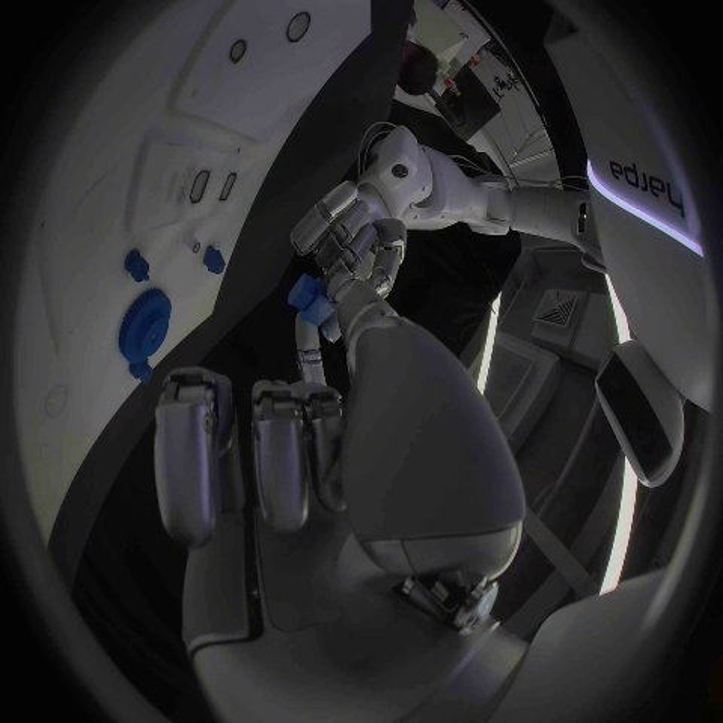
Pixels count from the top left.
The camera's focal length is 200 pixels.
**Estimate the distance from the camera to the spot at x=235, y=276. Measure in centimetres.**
30.8 cm

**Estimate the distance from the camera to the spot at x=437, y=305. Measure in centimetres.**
115.1 cm

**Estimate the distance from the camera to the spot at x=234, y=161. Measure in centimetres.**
12.1 cm

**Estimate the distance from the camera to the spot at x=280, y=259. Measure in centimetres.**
54.4 cm

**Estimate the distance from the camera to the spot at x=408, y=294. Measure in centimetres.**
109.0 cm

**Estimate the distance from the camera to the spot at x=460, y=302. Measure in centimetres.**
118.2 cm

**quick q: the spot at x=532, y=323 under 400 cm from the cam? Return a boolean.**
True

